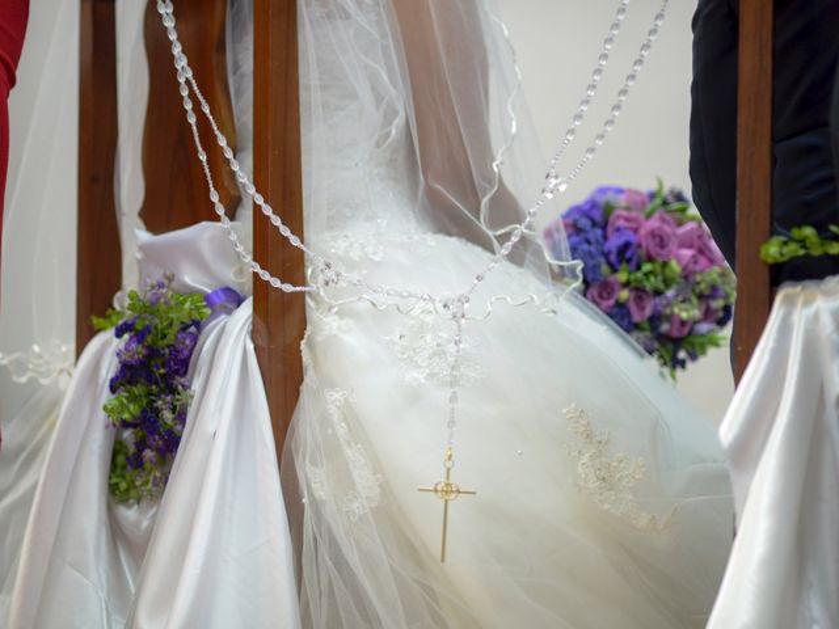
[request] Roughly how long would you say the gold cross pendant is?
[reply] 0.13 metres
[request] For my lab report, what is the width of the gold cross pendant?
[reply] 0.07 metres
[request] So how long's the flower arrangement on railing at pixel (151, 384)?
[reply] 0.29 metres
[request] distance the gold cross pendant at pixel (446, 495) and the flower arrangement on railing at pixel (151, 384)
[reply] 0.43 metres
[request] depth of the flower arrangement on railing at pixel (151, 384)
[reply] 2.06 metres
